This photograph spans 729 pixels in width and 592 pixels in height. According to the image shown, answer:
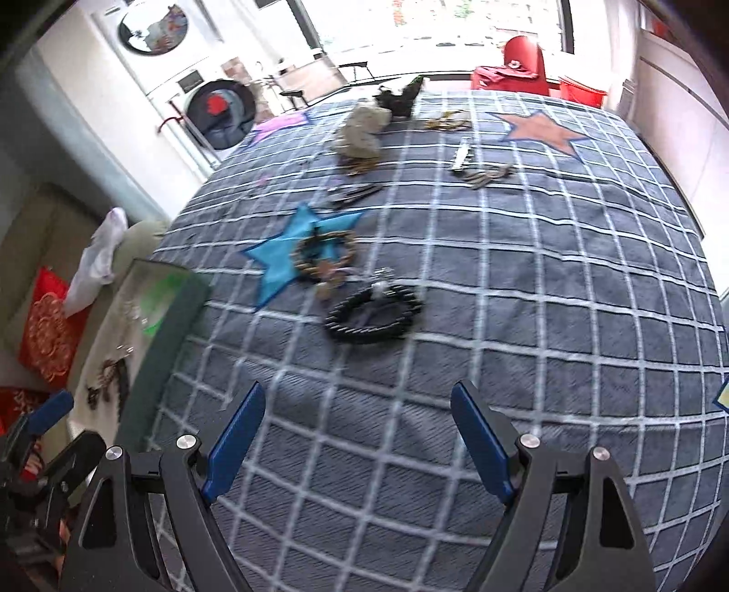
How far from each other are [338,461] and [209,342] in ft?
0.521

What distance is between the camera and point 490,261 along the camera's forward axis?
185 mm

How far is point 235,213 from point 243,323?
18.0 cm

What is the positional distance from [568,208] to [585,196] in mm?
35

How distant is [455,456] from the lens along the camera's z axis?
13.5cm

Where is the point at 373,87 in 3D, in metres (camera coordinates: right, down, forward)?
(0.098, -1.284, 1.226)

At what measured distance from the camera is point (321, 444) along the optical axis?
16.1 centimetres

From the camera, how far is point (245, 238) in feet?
0.948

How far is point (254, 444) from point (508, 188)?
0.299 meters

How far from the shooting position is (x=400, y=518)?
126mm

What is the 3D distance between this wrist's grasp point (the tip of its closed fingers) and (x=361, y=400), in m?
0.043

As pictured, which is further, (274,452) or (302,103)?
(302,103)

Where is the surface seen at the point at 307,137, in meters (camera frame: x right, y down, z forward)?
(-0.080, -0.281, 0.386)

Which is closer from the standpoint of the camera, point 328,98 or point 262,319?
point 262,319

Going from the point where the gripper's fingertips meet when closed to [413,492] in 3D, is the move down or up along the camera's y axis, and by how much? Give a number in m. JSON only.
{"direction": "down", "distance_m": 0.065}

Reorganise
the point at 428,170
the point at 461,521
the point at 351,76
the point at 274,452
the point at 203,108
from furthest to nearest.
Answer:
1. the point at 351,76
2. the point at 203,108
3. the point at 428,170
4. the point at 274,452
5. the point at 461,521

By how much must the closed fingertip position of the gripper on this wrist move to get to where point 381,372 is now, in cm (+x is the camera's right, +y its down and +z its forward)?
(1.4, 0.2, 4.3)

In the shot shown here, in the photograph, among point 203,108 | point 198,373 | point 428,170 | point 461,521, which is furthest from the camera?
point 203,108

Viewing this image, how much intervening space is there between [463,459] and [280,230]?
25.8cm

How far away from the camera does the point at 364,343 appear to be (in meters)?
0.185

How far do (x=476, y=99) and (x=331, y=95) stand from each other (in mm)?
1397

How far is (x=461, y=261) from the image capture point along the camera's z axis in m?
0.193

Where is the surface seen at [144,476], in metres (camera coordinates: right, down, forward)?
(-0.063, 0.049, 0.054)

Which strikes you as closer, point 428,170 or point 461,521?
point 461,521

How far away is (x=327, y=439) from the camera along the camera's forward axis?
161mm

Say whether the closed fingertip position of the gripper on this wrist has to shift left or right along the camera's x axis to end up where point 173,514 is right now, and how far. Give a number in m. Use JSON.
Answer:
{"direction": "left", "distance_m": 0.045}

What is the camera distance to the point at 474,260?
0.622 feet
